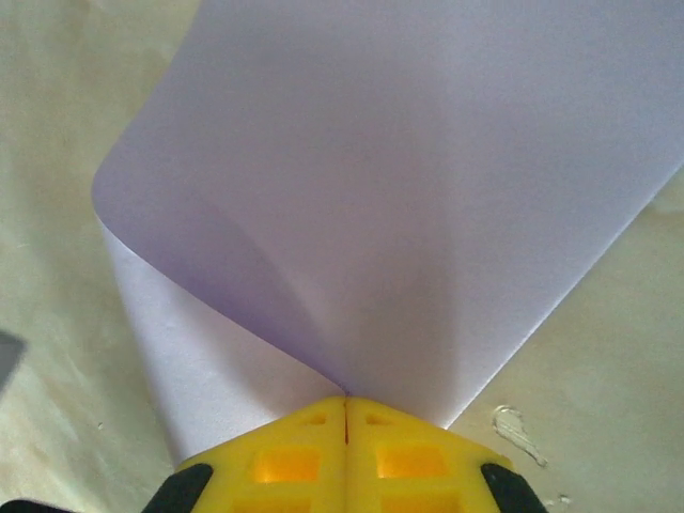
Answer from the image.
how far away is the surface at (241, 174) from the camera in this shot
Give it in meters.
0.097
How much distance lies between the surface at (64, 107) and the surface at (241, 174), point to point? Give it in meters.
0.066
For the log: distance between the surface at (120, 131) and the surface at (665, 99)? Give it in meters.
0.120
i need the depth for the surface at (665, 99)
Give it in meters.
0.063
